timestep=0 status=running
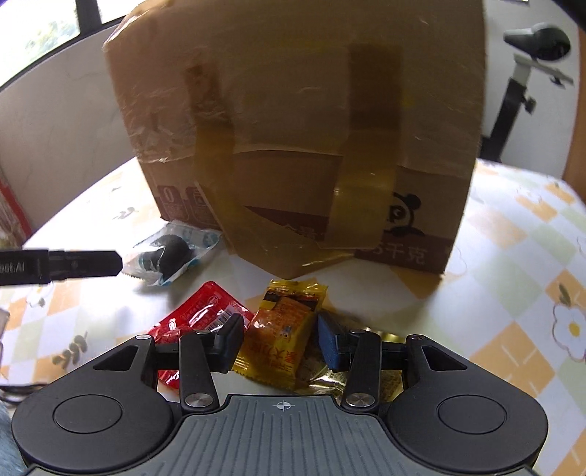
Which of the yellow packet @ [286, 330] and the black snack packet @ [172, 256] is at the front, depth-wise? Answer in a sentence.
Of the yellow packet @ [286, 330] and the black snack packet @ [172, 256], the lower depth value goes to the yellow packet.
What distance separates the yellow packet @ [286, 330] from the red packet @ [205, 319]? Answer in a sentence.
A straight line from the yellow packet @ [286, 330] to the red packet @ [205, 319] would be 5.4 cm long.
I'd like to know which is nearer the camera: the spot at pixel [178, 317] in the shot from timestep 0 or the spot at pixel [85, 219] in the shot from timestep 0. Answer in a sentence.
The nearer to the camera, of the spot at pixel [178, 317] in the shot from timestep 0 and the spot at pixel [85, 219] in the shot from timestep 0, is the spot at pixel [178, 317] in the shot from timestep 0.
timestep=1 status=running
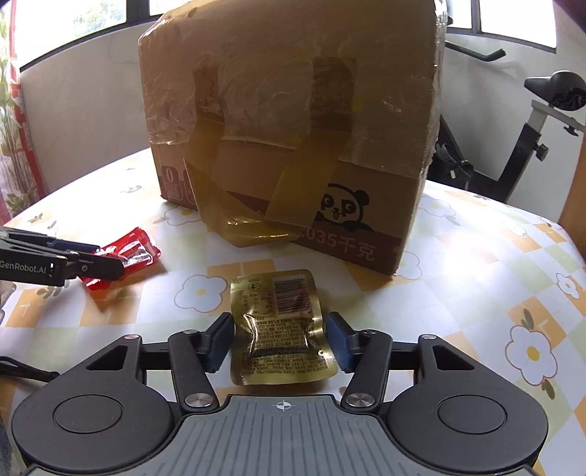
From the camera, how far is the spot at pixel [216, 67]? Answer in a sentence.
The depth at the spot at pixel [216, 67] is 17.2 cm.
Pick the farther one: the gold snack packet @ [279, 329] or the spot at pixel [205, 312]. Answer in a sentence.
Seen from the camera, of the gold snack packet @ [279, 329] and the spot at pixel [205, 312] the further one is the spot at pixel [205, 312].
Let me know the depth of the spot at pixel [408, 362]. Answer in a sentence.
Looking through the camera, the spot at pixel [408, 362] is about 8.4 cm away.
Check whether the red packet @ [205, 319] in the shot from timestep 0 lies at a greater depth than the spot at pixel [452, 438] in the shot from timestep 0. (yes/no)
Yes
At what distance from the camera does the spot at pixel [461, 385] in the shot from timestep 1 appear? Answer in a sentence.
From the lens, the spot at pixel [461, 385] in the shot from timestep 1 is about 5.5 cm away.
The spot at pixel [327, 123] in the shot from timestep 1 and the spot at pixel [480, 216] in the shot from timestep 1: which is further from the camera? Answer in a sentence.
Between the spot at pixel [327, 123] in the shot from timestep 1 and the spot at pixel [480, 216] in the shot from timestep 1, the greater distance from the camera belongs to the spot at pixel [480, 216] in the shot from timestep 1.
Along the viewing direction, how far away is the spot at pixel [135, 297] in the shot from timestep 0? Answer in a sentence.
The camera is separated from the spot at pixel [135, 297] in the shot from timestep 0 by 21.5 cm.
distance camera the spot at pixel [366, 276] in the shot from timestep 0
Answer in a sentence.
The picture puts the spot at pixel [366, 276] in the shot from timestep 0 at a depth of 19.7 cm.
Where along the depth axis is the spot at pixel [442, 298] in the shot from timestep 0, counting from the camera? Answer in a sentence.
The spot at pixel [442, 298] in the shot from timestep 0 sits 17.0 cm from the camera.
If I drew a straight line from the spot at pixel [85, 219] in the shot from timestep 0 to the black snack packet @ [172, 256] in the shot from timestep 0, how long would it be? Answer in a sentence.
The spot at pixel [85, 219] in the shot from timestep 0 and the black snack packet @ [172, 256] in the shot from timestep 0 sit about 25.6 cm from each other.
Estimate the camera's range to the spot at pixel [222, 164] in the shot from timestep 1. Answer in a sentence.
The camera is separated from the spot at pixel [222, 164] in the shot from timestep 1 by 22.5 cm.
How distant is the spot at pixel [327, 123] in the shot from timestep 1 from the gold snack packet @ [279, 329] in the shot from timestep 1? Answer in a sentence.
The gold snack packet @ [279, 329] in the shot from timestep 1 and the spot at pixel [327, 123] in the shot from timestep 1 are 12.9 cm apart.
